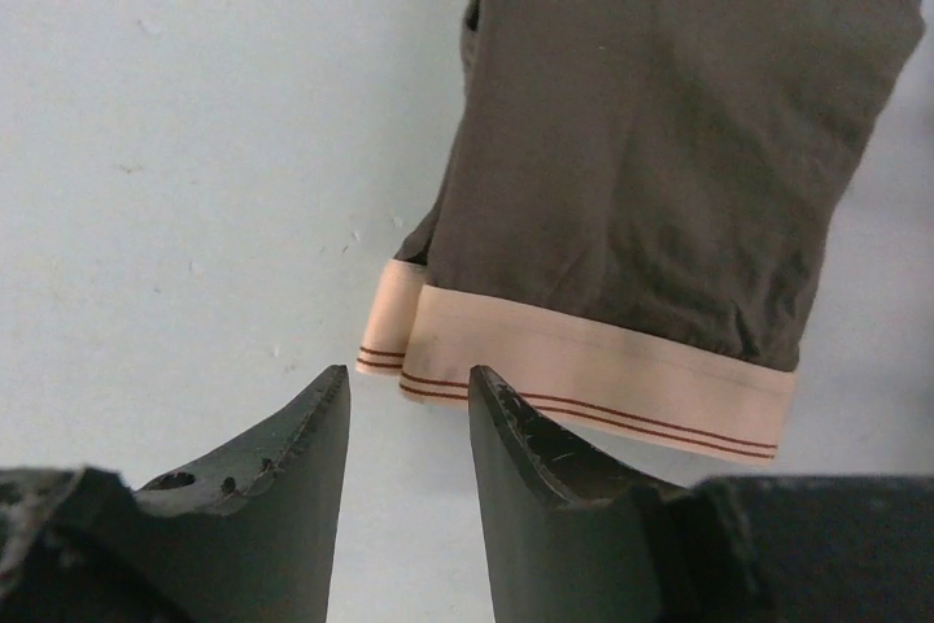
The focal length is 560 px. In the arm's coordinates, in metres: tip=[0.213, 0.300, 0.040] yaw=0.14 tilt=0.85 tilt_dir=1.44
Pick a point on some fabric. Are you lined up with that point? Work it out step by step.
Fabric: at (606, 266)
Spot straight below the gripper: (388, 365)
Offset right in the image ≈ 0.073 m
Offset up in the image ≈ 0.030 m
Image right, in the arm's axes = (cos(yaw), sin(yaw)) = (cos(0.14), sin(0.14)) = (0.990, 0.140)
Image up, in the arm's axes = (-sin(yaw), cos(yaw)) = (-0.140, 0.990)
Move = offset right × image right + offset up × image up = 0.073 × (0.990, 0.140) + 0.030 × (-0.140, 0.990) = (0.068, 0.040) m
Goal = tip + move = (0.213, 0.300) + (0.068, 0.040) = (0.281, 0.340) m
Length of the move = √(0.068² + 0.040²) = 0.079 m
Lined up (within 0.02 m)? 0.079 ≥ 0.02, so no
